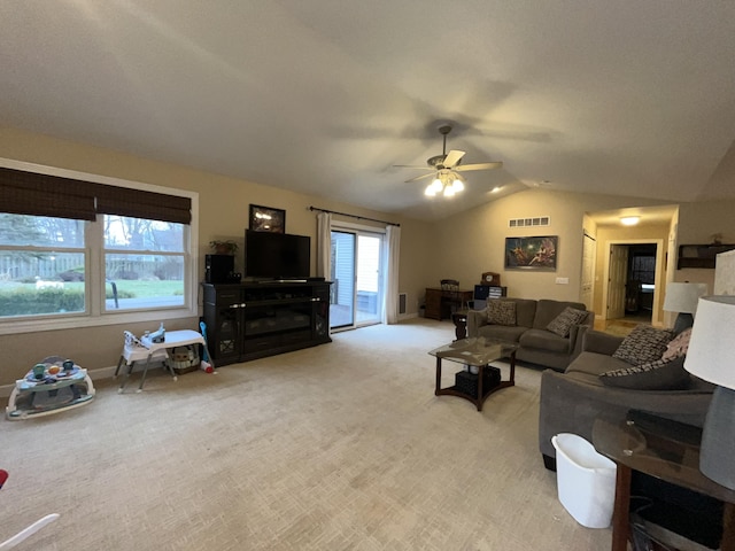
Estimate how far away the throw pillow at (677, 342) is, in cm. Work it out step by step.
Opposite edges: (691, 328), (661, 358)
Actual span ~ 29.5 cm
Span in pixels = sqrt((691 - 661)**2 + (358 - 328)**2) = 42 px
Focal length ~ 320 px
Distance from the camera = focal length * actual span / span in pixels = 320 * 29.5 / 42 = 224.8 cm
